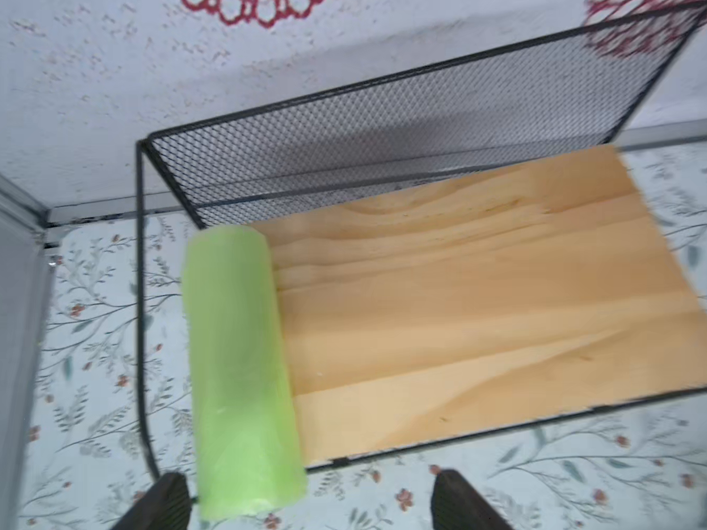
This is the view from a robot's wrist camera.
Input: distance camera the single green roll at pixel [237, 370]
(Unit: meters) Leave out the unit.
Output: 0.173
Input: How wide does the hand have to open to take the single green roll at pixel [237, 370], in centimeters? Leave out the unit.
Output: 4.9
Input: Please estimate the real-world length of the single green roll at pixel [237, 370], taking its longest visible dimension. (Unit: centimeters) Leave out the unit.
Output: 13.4
